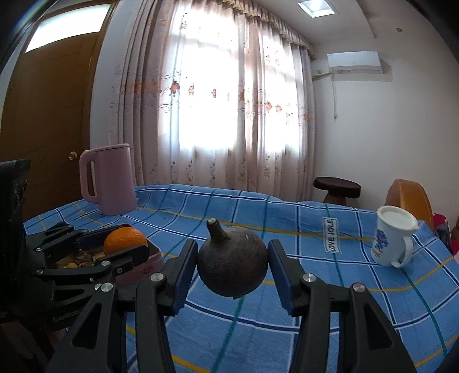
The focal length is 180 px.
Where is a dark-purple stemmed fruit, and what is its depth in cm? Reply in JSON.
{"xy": [231, 265], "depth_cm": 9.4}
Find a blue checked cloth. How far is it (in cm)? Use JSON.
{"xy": [354, 306], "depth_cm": 5.0}
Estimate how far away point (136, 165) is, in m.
1.01
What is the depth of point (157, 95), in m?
0.96
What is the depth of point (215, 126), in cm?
130.3
